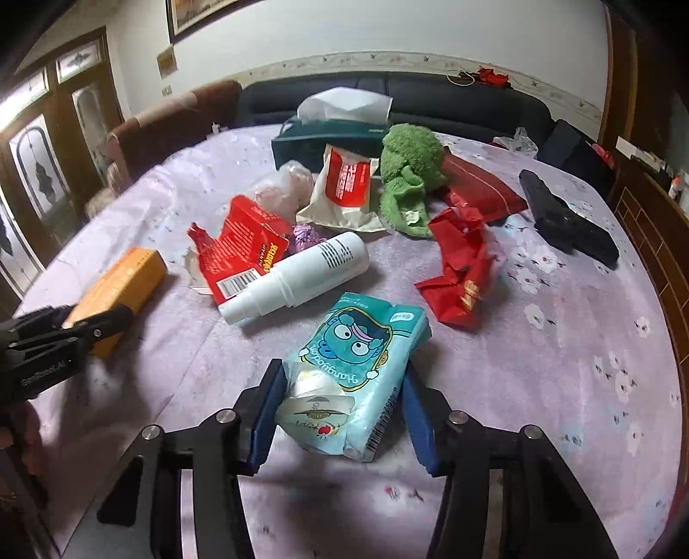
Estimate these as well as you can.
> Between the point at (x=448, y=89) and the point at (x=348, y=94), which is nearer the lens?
the point at (x=348, y=94)
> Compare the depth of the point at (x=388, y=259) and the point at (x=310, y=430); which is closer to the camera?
the point at (x=310, y=430)
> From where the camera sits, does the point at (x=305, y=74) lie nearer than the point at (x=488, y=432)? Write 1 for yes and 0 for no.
0
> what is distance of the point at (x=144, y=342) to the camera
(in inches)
6.1 inches
